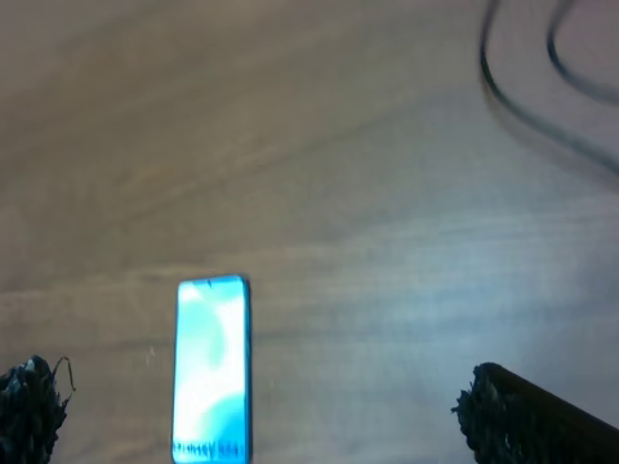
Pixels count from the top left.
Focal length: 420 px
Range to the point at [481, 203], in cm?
34.0 centimeters.
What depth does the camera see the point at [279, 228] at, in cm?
That's 39.0 centimeters.
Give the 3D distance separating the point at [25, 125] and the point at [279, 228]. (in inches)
Just about 17.9 inches.
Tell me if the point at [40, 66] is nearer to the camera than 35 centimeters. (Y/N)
N
